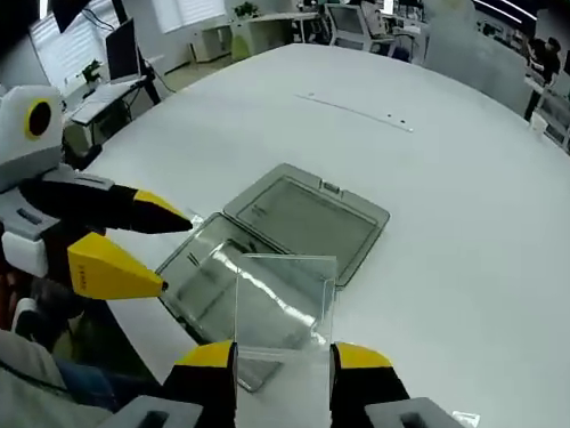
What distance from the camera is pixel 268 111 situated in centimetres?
50.8

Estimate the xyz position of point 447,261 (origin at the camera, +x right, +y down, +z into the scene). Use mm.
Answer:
(204, 54, 246)

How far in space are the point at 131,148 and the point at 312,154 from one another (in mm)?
456

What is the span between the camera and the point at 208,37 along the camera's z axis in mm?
3392

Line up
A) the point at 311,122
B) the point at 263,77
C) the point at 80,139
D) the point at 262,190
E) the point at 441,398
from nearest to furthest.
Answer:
the point at 441,398
the point at 262,190
the point at 311,122
the point at 263,77
the point at 80,139

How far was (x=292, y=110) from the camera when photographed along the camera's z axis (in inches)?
19.72

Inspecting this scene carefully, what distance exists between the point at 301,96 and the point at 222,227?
42.6cm

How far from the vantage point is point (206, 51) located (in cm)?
356.3

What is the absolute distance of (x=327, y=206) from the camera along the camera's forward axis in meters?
0.292

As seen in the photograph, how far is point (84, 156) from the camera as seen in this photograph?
0.503 meters

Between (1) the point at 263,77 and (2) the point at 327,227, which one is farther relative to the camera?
(1) the point at 263,77

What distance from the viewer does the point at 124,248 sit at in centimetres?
31.1

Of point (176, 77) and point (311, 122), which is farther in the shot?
point (176, 77)

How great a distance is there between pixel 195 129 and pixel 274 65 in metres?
0.466

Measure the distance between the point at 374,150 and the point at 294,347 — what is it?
0.363 metres

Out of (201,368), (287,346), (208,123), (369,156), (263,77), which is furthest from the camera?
(263,77)

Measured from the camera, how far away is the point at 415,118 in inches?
18.04

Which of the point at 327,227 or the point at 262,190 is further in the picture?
the point at 262,190

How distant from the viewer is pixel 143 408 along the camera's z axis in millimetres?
42

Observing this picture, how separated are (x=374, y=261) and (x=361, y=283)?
3.2 centimetres

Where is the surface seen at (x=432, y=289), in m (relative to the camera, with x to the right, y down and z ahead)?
(0.171, 0.082, 0.228)

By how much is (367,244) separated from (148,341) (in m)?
0.275

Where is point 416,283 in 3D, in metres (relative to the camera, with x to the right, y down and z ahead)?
(0.151, 0.076, 0.236)
